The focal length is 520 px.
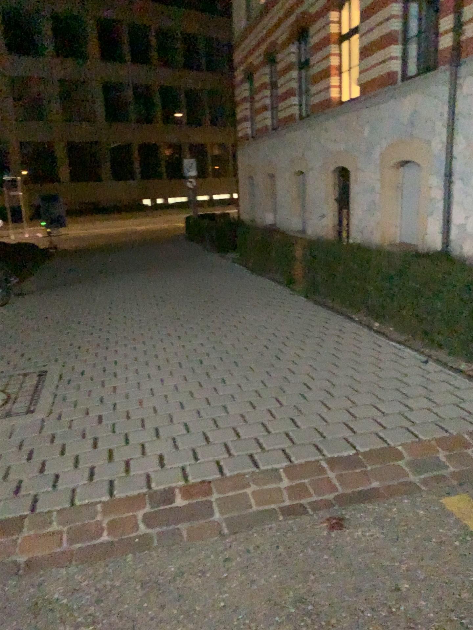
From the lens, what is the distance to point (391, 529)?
7.72 ft

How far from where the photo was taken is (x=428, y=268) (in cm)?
454

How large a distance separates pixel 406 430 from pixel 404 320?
1920 millimetres

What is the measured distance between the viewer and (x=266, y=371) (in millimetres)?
4426

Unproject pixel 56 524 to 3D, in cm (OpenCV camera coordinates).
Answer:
(-88, 106, 256)

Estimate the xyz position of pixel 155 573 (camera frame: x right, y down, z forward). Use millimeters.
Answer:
(-337, 1117, 2191)

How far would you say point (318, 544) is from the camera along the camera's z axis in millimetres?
2297

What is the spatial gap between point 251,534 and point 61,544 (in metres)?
0.89

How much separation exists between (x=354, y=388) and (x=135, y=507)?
192 cm

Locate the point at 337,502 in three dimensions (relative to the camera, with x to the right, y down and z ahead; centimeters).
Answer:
(51, 96, 258)

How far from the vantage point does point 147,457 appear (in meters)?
3.09

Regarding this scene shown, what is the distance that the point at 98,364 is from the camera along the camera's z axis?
497 centimetres

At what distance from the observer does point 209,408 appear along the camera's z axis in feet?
12.3

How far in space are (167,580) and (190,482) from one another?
2.30 ft

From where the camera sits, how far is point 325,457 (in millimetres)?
2967

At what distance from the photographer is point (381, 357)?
4574mm

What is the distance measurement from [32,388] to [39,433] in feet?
3.25

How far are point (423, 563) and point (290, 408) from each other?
1.59 m
